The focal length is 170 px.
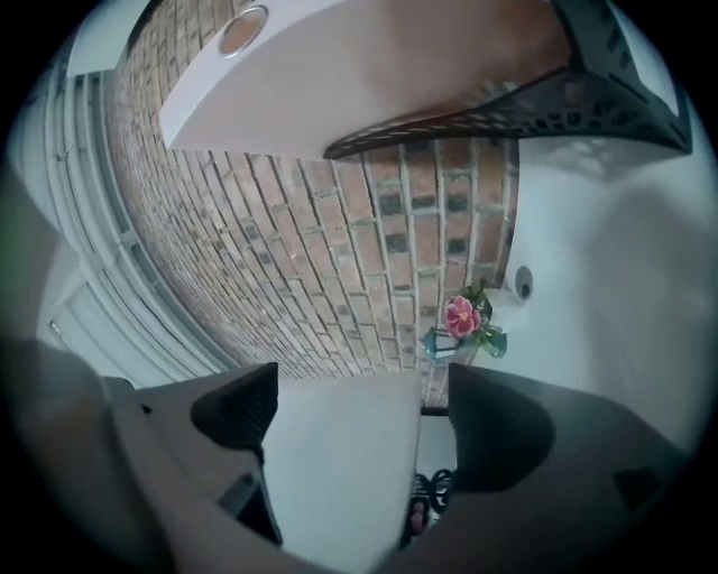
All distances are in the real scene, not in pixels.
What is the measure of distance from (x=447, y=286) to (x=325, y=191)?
0.314 m

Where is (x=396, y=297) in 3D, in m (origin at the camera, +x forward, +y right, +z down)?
(0.399, 0.092, 0.029)

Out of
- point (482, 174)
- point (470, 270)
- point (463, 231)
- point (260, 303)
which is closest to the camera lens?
point (482, 174)

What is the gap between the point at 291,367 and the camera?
0.897 metres

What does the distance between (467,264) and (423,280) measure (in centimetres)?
9.7

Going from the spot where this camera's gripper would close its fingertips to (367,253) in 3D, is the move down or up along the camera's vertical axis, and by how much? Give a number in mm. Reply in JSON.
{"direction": "up", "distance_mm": 119}

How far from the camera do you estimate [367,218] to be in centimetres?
30.1

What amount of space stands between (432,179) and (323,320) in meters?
0.463

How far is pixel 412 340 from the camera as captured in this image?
19.04 inches

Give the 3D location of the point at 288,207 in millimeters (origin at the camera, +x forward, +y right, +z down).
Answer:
(321, -144, -162)

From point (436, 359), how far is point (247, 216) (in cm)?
55.5

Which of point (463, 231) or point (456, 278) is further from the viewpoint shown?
point (456, 278)

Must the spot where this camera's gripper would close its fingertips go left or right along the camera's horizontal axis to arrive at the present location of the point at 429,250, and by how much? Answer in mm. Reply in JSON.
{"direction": "right", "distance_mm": 144}

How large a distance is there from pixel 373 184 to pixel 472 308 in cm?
25.7

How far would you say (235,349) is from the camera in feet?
3.429

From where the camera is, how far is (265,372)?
69 mm

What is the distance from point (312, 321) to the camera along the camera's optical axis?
54.3 cm

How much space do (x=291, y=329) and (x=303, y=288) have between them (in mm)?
243

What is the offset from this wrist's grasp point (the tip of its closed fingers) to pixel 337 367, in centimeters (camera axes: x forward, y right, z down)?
(61.9, -8.8, 32.0)

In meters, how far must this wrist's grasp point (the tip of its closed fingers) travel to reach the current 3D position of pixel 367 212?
0.266

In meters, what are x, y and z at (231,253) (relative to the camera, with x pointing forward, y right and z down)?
(0.445, -0.387, -0.097)

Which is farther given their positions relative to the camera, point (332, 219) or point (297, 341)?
point (297, 341)

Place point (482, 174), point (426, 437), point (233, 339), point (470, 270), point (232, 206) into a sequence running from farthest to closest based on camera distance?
1. point (233, 339)
2. point (426, 437)
3. point (232, 206)
4. point (470, 270)
5. point (482, 174)

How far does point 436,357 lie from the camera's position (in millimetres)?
333

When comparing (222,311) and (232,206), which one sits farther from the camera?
(222,311)

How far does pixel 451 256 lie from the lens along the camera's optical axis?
11.91 inches

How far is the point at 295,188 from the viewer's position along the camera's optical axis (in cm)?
29.3
